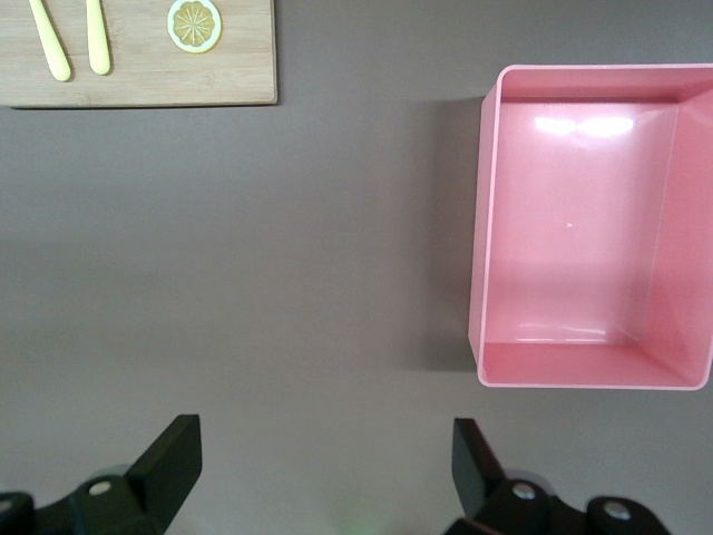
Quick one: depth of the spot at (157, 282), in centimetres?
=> 55.8
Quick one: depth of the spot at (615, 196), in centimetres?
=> 51.2
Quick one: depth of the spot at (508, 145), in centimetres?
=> 50.5
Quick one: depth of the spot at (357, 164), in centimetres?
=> 51.9
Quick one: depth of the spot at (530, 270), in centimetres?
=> 53.5
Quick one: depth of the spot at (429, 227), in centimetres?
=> 53.1
